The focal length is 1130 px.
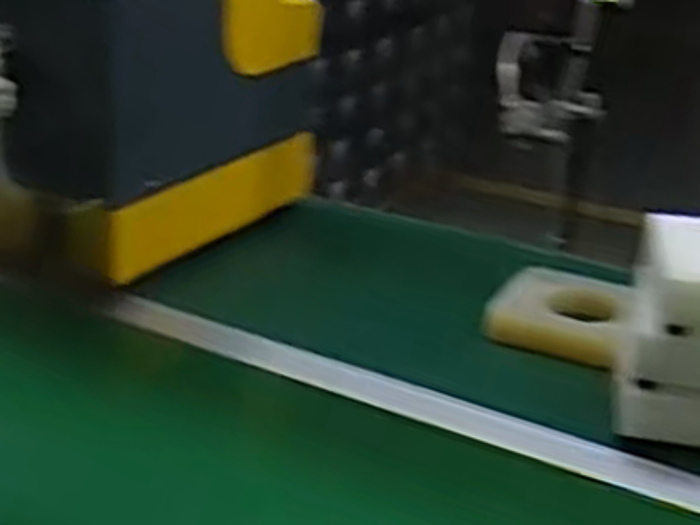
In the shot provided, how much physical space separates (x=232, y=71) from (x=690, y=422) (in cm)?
53.2

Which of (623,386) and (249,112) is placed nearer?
(623,386)

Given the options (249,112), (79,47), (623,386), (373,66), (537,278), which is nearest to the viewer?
(623,386)

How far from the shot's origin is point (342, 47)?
2722 mm

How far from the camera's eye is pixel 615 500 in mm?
954

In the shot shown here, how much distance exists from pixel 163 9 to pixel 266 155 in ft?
0.833

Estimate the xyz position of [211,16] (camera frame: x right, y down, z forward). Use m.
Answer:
(-0.127, -0.225, 1.051)

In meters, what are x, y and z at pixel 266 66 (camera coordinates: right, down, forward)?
(-0.084, -0.195, 1.143)

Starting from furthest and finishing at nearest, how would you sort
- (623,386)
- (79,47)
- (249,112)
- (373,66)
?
(373,66) → (249,112) → (79,47) → (623,386)

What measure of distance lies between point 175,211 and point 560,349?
373 millimetres

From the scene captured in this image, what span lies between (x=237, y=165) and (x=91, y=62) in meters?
0.239

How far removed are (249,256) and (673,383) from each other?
0.453m

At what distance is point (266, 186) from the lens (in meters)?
1.200

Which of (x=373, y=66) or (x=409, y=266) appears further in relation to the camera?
(x=373, y=66)

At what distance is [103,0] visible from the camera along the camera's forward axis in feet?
3.087

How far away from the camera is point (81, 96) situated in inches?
38.45

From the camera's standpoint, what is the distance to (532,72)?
107.5 centimetres

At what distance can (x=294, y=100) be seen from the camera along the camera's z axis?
239.7 cm

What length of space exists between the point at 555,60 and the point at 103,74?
1.264 ft

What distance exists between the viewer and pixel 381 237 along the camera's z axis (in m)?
1.236

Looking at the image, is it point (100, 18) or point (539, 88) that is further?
point (539, 88)

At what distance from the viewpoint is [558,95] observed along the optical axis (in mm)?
1018

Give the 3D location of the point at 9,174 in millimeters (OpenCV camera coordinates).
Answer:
(-305, -80, 999)
